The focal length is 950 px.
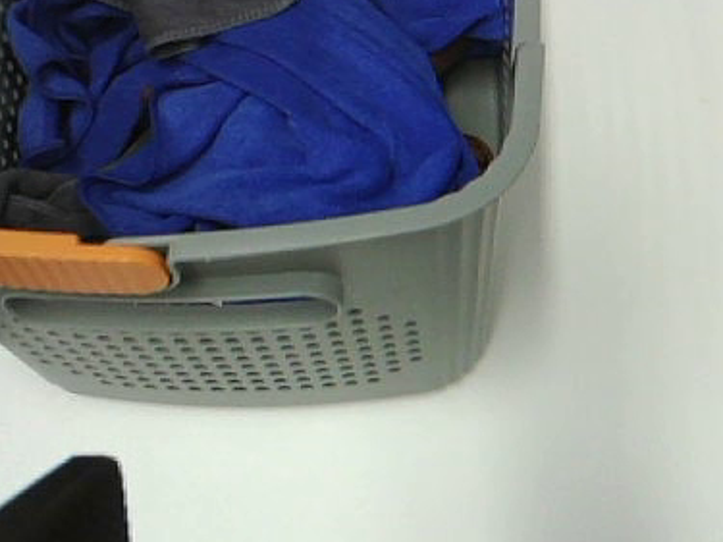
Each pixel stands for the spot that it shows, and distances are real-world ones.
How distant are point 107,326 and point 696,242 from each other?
303mm

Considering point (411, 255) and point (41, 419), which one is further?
point (41, 419)

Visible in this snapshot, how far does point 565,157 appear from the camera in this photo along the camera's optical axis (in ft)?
1.731

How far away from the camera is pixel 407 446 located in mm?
466

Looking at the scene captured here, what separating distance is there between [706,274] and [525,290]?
0.095m

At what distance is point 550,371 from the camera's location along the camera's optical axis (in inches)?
18.64

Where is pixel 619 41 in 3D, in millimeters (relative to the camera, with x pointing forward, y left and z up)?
(559, -154, 137)

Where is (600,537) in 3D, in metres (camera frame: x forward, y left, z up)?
(0.435, -0.111, -0.124)

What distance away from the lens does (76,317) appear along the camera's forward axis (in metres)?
0.371

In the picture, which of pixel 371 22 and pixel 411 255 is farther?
pixel 371 22

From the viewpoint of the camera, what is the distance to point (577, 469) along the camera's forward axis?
450 millimetres

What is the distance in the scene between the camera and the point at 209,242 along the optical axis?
0.306 m

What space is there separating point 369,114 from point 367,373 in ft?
0.428

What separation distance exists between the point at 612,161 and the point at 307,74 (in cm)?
17.6

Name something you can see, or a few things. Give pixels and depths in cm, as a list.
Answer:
- grey basket [267,301]: 36.5 cm

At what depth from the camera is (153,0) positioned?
0.508 meters

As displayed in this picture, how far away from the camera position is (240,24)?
19.60 inches
